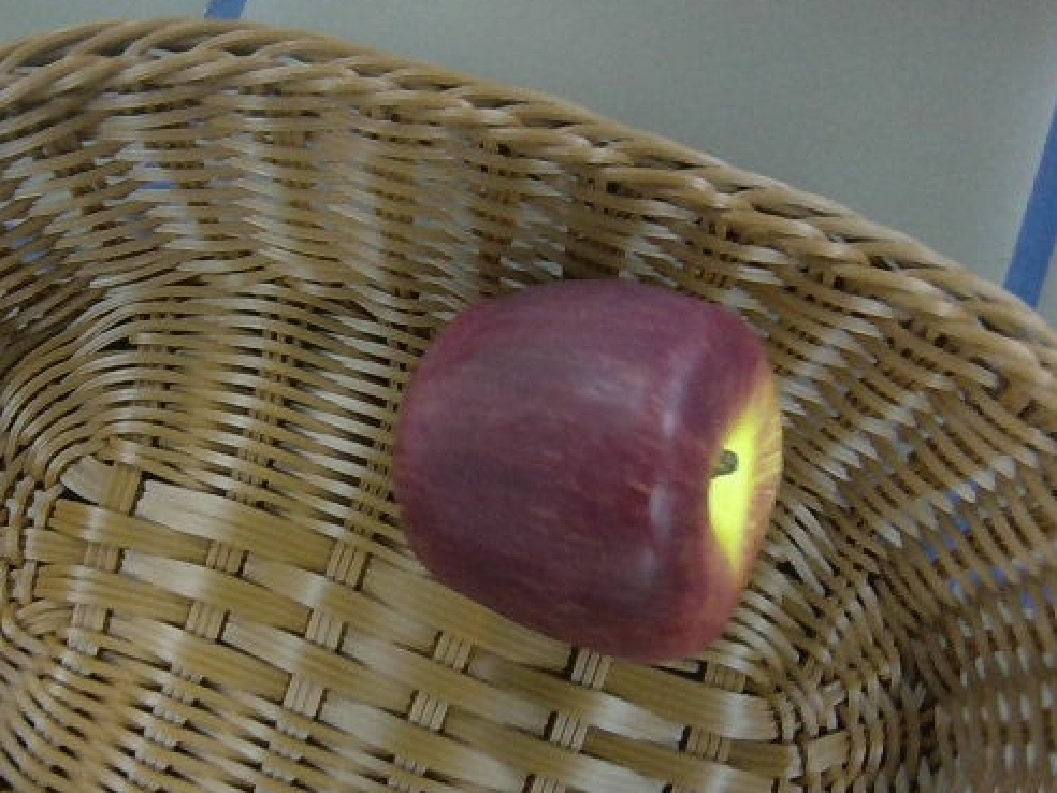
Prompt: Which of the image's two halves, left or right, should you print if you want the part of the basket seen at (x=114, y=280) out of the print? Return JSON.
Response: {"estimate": "right"}

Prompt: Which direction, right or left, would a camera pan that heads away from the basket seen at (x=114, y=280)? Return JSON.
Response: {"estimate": "right"}

